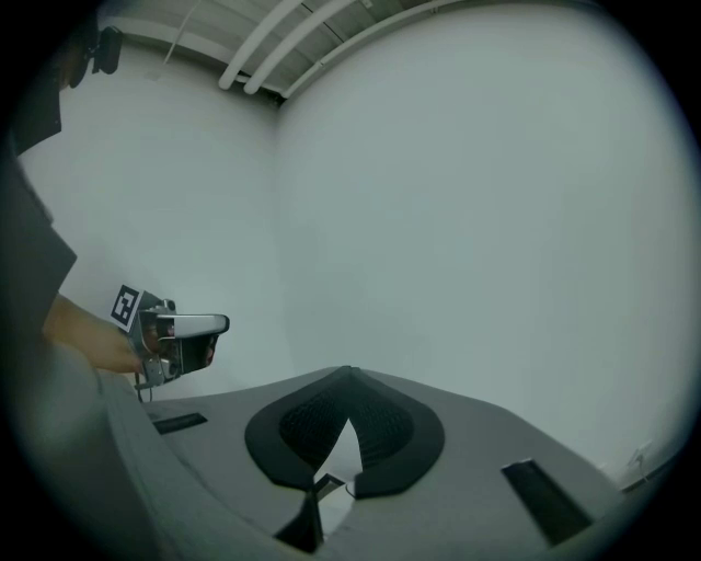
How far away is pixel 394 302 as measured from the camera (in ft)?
1.999

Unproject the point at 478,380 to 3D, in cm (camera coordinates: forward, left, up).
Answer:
(43.9, -44.7, -36.1)

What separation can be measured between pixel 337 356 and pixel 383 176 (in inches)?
32.74

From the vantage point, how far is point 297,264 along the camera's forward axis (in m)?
0.885

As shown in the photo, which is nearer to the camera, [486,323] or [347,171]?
[486,323]

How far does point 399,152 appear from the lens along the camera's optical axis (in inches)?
23.02

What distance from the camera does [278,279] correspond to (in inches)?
37.43

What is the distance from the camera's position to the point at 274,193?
3.428 feet

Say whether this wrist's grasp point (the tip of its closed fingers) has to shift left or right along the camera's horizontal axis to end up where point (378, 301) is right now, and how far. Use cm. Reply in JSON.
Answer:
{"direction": "right", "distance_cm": 11.7}

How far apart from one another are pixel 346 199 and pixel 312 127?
71.4 centimetres

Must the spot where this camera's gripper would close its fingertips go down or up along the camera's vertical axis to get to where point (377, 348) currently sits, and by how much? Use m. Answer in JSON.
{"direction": "down", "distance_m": 0.239}

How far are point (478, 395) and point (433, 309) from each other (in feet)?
1.215

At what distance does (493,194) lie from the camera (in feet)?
1.356

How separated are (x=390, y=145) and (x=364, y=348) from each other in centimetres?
89.9

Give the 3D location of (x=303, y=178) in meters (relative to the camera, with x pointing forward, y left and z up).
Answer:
(0.888, 0.281, 0.602)

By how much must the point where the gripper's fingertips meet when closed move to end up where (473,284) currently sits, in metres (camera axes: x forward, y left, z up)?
(0.359, -0.407, 0.032)

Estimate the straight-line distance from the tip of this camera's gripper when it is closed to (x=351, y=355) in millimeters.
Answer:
666

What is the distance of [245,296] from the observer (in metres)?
0.751

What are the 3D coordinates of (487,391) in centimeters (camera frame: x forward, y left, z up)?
(41.5, -48.6, -40.3)

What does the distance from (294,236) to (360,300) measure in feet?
1.796

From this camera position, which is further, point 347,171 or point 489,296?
point 347,171

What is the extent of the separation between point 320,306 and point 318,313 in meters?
0.042

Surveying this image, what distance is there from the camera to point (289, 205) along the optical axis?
943mm

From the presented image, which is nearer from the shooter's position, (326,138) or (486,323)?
(486,323)

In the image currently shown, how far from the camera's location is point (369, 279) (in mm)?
664
